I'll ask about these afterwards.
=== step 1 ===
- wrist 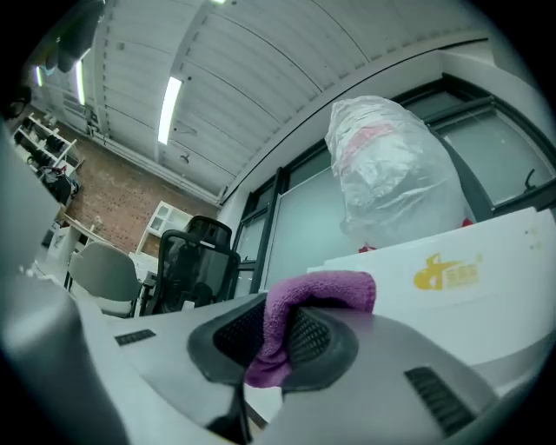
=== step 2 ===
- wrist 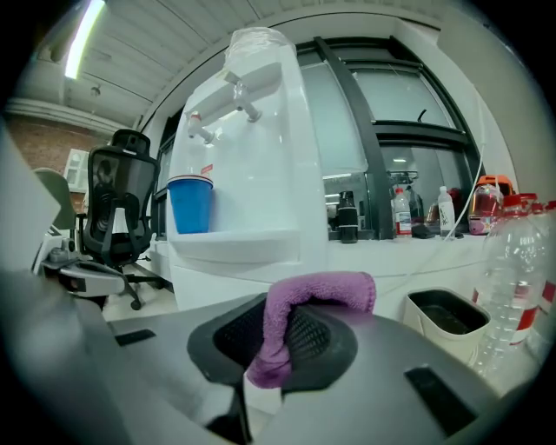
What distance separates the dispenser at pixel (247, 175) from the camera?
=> 0.18 metres
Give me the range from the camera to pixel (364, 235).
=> 0.60 metres
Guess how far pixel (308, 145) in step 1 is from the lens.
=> 1.59 metres
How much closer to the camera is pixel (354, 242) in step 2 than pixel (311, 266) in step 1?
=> 0.42 metres
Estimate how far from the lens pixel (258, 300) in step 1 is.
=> 0.09 metres
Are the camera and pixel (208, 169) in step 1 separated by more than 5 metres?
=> nope
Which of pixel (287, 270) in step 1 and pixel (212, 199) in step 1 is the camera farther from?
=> pixel (212, 199) in step 1
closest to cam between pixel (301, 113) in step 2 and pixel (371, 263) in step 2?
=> pixel (301, 113) in step 2
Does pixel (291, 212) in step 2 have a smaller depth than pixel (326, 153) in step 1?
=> yep
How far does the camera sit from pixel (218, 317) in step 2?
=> 0.06 metres
